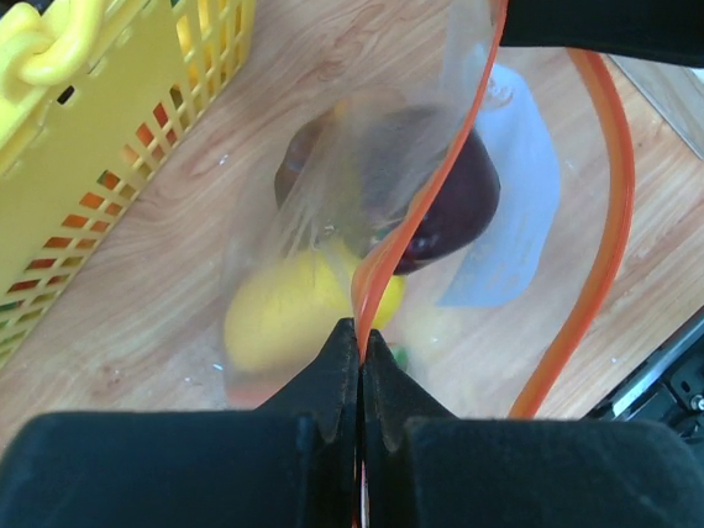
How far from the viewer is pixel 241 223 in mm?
375

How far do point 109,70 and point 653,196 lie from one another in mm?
433

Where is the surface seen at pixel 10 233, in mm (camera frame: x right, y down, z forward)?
(-147, -13, 209)

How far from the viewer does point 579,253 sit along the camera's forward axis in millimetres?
412

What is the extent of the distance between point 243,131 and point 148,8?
0.192 m

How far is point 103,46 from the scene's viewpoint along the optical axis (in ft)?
0.496

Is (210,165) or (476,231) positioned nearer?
(476,231)

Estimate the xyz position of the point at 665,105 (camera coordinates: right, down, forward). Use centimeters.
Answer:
(27.5, -13.9, 41.6)

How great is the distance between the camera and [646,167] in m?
0.423

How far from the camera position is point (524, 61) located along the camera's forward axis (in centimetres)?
40.9

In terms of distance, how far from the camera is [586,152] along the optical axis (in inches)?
16.34

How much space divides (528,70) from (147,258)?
347mm

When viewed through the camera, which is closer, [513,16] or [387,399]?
[387,399]

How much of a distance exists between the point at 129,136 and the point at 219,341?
0.559ft

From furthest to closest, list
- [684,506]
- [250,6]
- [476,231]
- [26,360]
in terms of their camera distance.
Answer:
[26,360]
[250,6]
[476,231]
[684,506]

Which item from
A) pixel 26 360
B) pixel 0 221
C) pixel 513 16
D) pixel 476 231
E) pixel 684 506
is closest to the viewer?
pixel 684 506

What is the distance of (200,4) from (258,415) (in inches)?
10.06

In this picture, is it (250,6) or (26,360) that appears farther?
(26,360)

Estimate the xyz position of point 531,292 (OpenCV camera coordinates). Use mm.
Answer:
(152, 25, 403)

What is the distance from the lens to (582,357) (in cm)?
40.8

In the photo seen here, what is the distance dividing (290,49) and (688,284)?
0.401 m

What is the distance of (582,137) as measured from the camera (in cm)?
41.5

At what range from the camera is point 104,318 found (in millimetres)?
359
